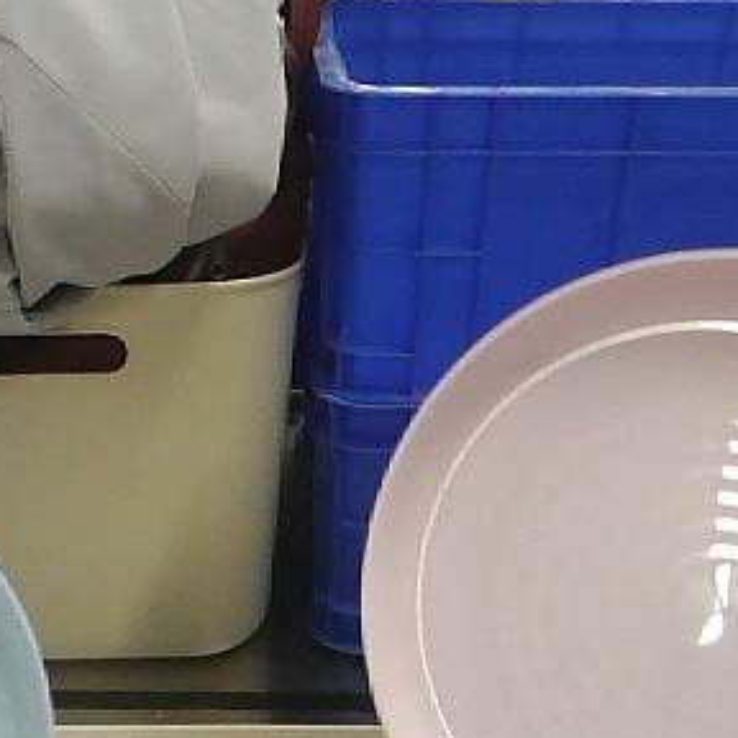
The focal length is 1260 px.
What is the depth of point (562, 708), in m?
0.346
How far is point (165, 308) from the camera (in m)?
0.617
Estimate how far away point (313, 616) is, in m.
0.748
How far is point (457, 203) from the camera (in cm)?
61.1
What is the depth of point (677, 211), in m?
0.611
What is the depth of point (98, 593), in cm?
69.0
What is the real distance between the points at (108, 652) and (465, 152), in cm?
33.1
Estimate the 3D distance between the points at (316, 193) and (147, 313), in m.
0.110
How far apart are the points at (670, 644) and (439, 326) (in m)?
0.313
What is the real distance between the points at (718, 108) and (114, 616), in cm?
40.1
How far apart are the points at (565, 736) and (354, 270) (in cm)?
33.4
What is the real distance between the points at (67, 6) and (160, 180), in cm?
7.9
